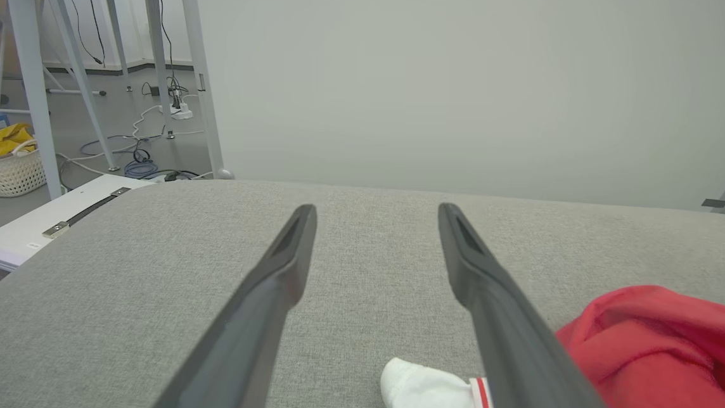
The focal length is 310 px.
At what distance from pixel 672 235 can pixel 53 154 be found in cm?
139.6

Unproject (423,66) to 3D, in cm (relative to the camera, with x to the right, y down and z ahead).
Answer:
(11.4, -26.0, 57.2)

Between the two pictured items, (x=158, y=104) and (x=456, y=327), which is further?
(x=158, y=104)

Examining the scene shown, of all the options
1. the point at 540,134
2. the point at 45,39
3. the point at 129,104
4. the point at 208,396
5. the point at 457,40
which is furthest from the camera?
the point at 45,39

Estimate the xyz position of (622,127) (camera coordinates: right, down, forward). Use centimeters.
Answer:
(53.2, -15.6, 61.0)

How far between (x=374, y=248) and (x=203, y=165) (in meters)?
1.172

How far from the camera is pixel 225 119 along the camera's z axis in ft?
2.152

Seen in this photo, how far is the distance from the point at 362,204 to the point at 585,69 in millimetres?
508

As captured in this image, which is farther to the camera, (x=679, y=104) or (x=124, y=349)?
(x=679, y=104)

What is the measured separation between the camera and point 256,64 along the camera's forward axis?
58.8cm

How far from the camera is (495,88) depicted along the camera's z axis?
1.917ft

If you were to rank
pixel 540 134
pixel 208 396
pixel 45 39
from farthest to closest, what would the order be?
1. pixel 45 39
2. pixel 540 134
3. pixel 208 396

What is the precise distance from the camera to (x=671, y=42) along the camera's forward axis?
0.519 metres

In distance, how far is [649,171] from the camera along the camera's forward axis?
2.164ft

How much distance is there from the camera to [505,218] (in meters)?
0.403

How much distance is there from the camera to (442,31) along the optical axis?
1.763 feet

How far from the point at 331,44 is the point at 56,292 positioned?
521 millimetres

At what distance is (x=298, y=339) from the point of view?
239 mm

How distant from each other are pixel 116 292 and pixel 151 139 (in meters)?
1.467

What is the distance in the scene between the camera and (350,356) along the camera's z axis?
0.230 metres

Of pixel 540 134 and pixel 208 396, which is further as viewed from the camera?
pixel 540 134

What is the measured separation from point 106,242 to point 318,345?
265mm

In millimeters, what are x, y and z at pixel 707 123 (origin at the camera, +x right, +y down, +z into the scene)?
(714, -165, 595)
